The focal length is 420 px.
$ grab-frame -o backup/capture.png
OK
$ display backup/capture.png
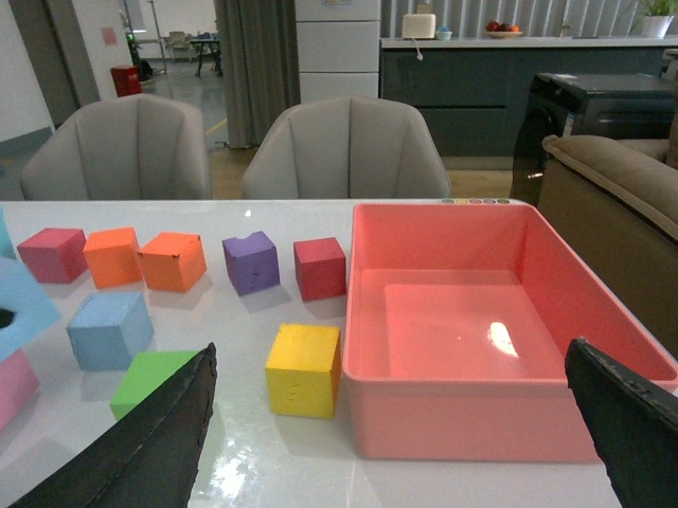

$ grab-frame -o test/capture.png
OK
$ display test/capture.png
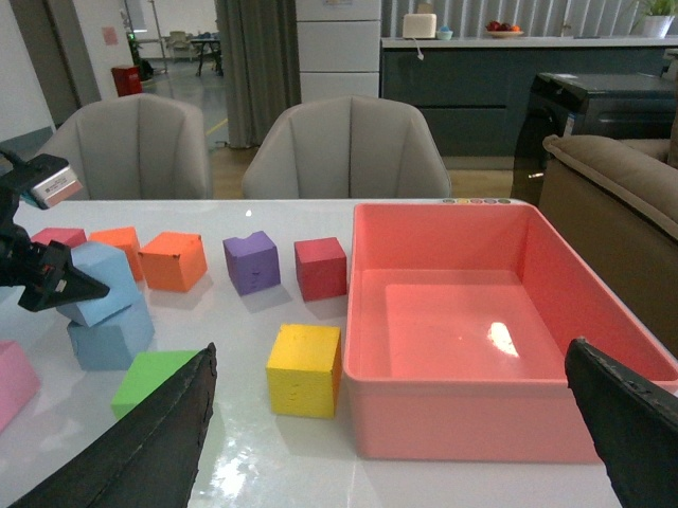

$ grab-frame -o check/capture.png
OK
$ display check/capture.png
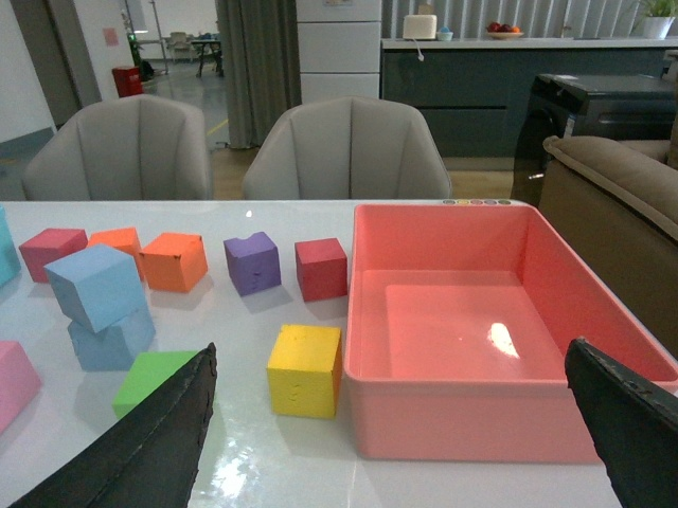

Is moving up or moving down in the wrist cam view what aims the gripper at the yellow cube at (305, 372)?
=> Down
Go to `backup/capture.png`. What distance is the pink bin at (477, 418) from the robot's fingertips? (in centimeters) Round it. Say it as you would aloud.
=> Twenty-seven centimetres
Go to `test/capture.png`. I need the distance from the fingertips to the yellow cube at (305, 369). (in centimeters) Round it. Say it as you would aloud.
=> Twenty-eight centimetres
